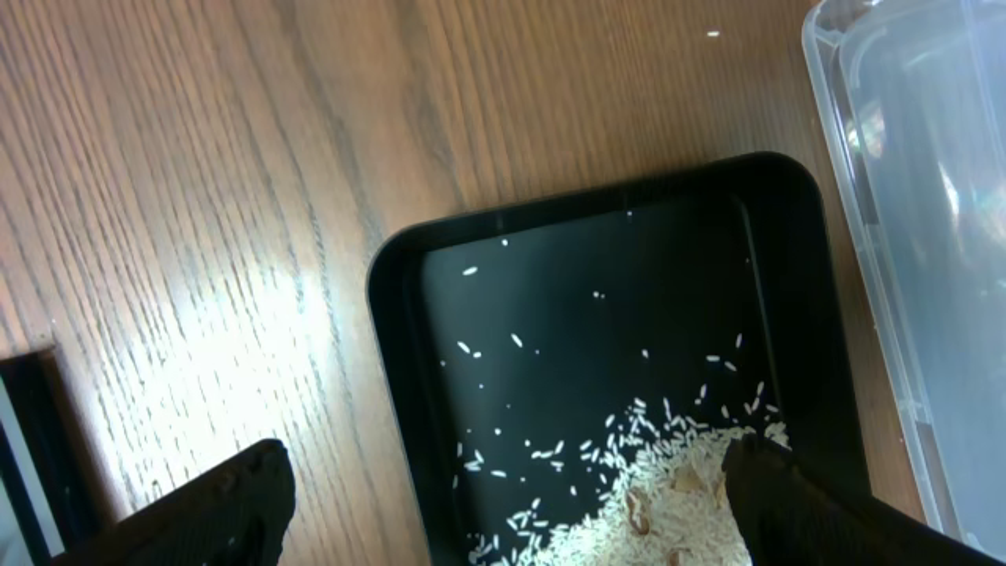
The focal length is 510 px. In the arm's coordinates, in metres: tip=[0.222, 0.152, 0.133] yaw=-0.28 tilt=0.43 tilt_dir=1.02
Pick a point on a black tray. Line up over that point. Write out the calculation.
Black tray: pixel (697, 244)
Going straight down, the gripper lands at: (468, 343)
Offset right in the picture: about 0.109 m
Offset up in the picture: about 0.047 m
Picture right, in the arm's axes = (cos(yaw), sin(yaw)) = (cos(-0.28), sin(-0.28)) = (0.961, -0.276)
Picture up, in the arm's axes = (-sin(yaw), cos(yaw)) = (0.276, 0.961)
Move = offset right * picture right + offset up * picture up = 0.109 * (0.961, -0.276) + 0.047 * (0.276, 0.961) = (0.118, 0.015) m
New position = tip + move = (0.222, 0.152) + (0.118, 0.015) = (0.340, 0.167) m
Length of the move = sqrt(0.118^2 + 0.015^2) = 0.119 m
Lined up before moving (within 0.02 m)? 0.119 >= 0.02, so no
